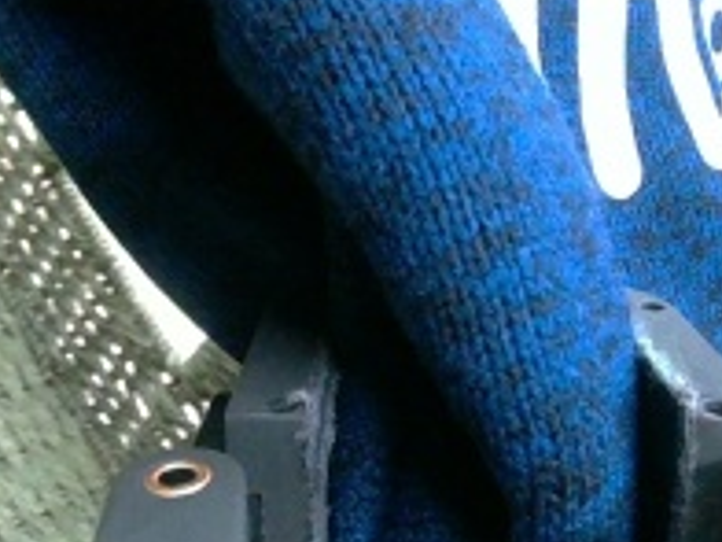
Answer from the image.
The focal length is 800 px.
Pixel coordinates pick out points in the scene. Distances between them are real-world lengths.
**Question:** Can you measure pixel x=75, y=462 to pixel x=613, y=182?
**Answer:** 23.0 centimetres

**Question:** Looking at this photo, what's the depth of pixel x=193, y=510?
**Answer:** 6.6 centimetres

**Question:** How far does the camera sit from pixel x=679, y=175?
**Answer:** 14.6 centimetres

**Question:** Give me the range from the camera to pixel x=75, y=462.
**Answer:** 29.0 centimetres

